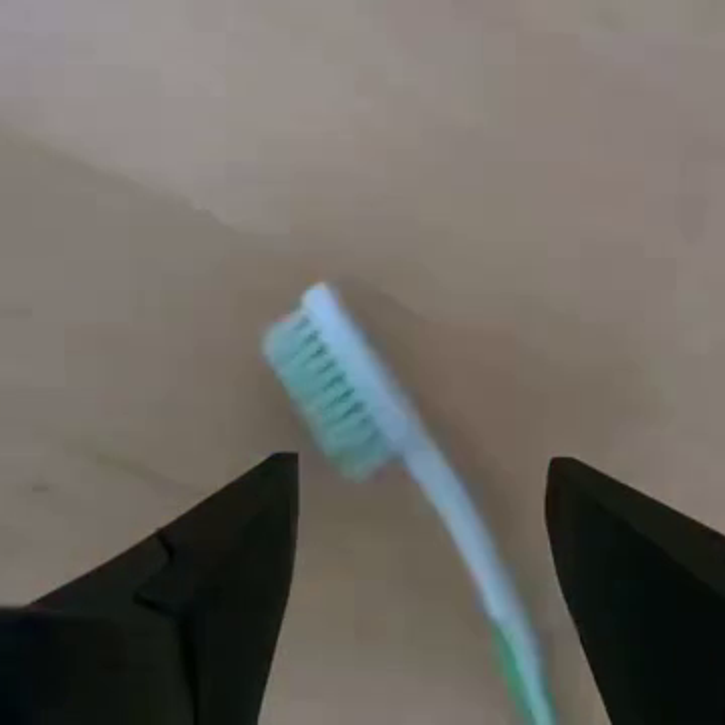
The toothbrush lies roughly 0.021 metres from the fingertips.
